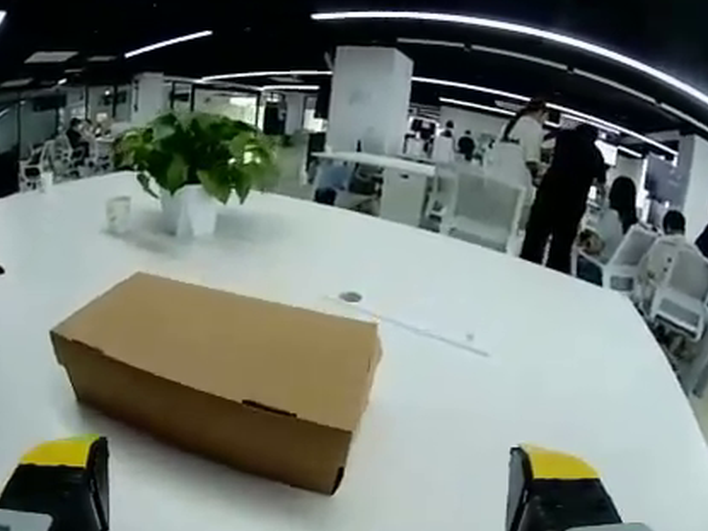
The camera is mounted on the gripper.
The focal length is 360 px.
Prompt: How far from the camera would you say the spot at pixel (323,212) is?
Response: The camera is separated from the spot at pixel (323,212) by 1.17 m.

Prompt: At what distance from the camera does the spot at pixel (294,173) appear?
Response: Seen from the camera, the spot at pixel (294,173) lies at a depth of 5.18 m.

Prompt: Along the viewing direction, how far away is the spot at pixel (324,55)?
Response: Measured from the camera, the spot at pixel (324,55) is 5.32 m away.

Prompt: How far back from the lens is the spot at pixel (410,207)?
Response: From the lens, the spot at pixel (410,207) is about 3.30 m away.

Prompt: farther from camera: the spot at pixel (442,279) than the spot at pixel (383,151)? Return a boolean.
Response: False

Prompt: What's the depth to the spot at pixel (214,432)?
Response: In this image, the depth of the spot at pixel (214,432) is roughly 0.26 m.

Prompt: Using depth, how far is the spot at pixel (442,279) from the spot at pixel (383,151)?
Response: The straight-line distance between the spot at pixel (442,279) and the spot at pixel (383,151) is 4.99 m.

